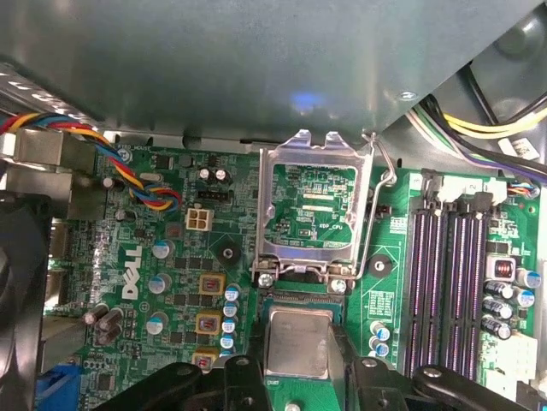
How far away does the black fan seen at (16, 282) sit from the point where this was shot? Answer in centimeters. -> The black fan seen at (16, 282) sits about 11 centimeters away.
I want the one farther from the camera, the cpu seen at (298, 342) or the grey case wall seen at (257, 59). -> That would be the cpu.
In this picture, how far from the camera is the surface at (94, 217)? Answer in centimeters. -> That's 16 centimeters.
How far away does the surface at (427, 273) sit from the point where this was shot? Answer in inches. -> Somewhere near 6 inches.
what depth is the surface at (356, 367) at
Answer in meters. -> It's roughly 0.11 meters from the lens.
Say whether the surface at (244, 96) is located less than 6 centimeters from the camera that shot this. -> No.
